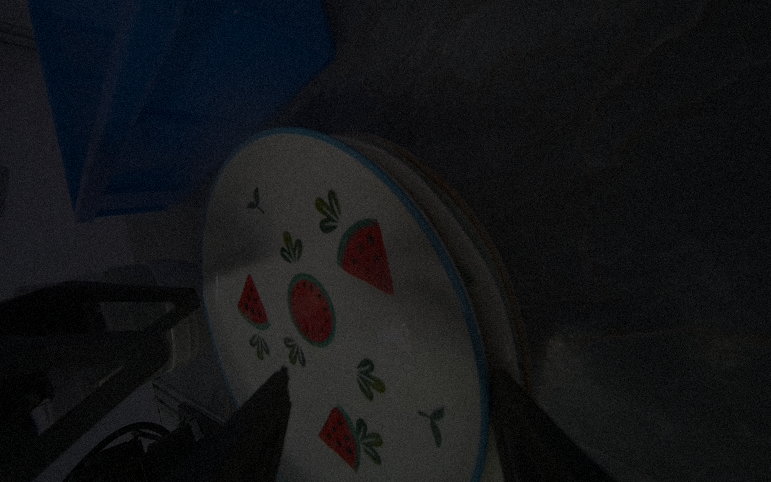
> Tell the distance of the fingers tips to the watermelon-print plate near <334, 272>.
about 0.072 meters
